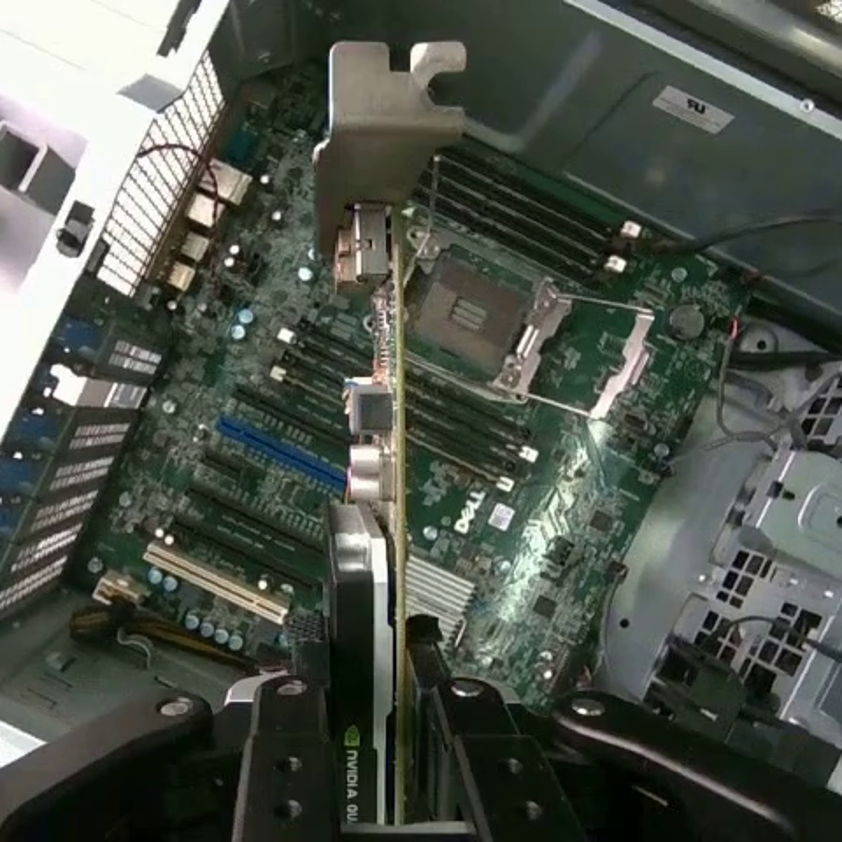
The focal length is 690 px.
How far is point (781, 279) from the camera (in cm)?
38.3
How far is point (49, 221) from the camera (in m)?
0.405
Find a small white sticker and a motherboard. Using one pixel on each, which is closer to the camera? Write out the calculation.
Small white sticker: pixel (699, 113), depth ≈ 28.3 cm
Motherboard: pixel (565, 346), depth ≈ 39.2 cm
Depths: 28.3 < 39.2
Closer: small white sticker
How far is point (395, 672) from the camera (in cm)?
13.3
